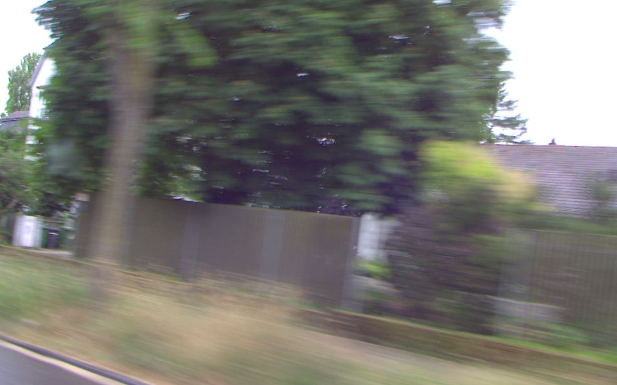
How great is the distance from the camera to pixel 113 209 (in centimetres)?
754

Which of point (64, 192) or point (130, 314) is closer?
point (130, 314)

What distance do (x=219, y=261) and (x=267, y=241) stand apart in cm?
125

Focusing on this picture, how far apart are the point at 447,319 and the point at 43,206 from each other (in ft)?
79.3

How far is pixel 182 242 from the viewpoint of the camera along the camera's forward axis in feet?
38.4

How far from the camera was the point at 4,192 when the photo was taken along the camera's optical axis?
90.1ft

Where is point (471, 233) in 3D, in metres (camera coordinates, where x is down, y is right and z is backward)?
(0.62, 2.58, -8.57)

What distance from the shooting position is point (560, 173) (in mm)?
24087

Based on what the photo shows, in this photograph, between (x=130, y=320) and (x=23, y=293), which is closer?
(x=130, y=320)

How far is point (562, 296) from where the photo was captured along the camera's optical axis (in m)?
7.54

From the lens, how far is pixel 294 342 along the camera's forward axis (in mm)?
5822

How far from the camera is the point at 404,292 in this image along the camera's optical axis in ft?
29.0

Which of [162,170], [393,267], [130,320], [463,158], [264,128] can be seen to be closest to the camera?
[130,320]

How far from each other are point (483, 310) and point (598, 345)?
1696mm

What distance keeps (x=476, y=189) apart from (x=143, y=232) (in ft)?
24.5

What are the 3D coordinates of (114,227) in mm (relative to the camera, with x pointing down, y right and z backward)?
(460, -2614, -7502)

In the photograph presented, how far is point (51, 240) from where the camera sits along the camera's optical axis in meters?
25.0

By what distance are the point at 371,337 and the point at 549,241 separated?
304cm

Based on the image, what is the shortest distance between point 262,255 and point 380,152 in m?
2.90

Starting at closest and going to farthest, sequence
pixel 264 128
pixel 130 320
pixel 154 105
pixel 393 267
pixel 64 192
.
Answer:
pixel 130 320 < pixel 393 267 < pixel 264 128 < pixel 154 105 < pixel 64 192

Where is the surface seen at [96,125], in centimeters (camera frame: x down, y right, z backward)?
(-137, -454, -1220)

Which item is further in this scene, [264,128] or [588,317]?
[264,128]

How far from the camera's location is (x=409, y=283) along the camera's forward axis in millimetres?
8698
